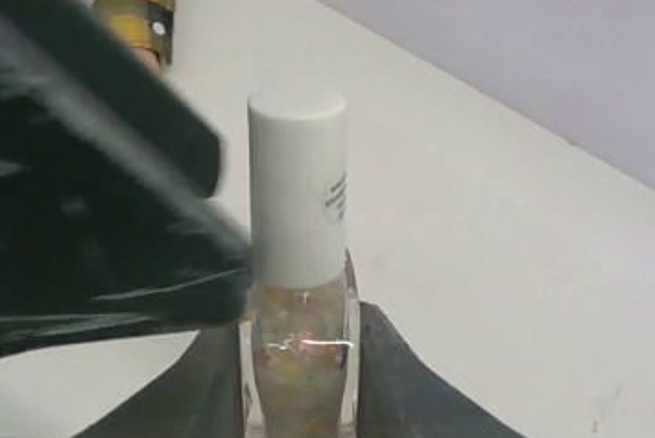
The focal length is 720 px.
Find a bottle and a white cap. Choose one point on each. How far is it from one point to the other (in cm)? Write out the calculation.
Bottle: pixel (299, 328), depth ~ 12.0 cm
White cap: pixel (296, 122), depth ~ 10.9 cm
Gap in the image plane ~ 3.2 cm
Depth gap = 12.0 - 10.9 = 1.1 cm
Total distance = sqrt(gap in the image plane**2 + depth gap**2) = sqrt(3.2**2 + 1.1**2) = 3.4 cm
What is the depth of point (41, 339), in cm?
9.7
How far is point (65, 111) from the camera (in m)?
0.086
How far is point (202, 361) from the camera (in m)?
0.109
